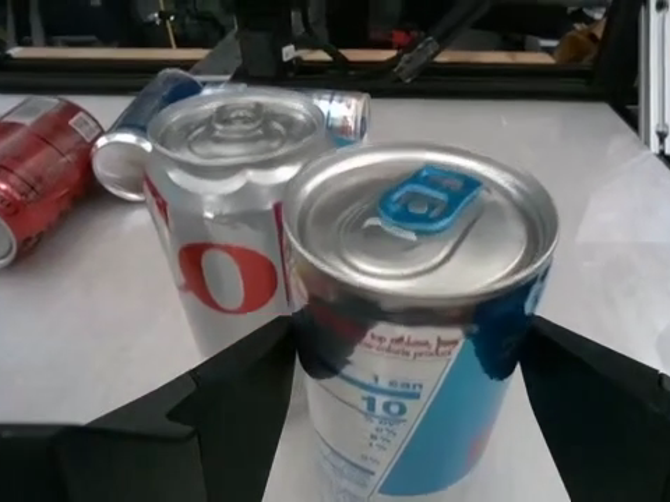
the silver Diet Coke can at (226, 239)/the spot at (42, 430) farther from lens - the silver Diet Coke can at (226, 239)
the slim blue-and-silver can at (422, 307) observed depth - 2.9 in
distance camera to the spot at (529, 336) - 3.8 in
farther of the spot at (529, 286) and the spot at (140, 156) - the spot at (140, 156)
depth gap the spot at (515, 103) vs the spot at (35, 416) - 10.1 in
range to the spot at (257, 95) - 6.3 in
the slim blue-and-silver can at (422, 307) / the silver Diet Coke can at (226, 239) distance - 3.1 in
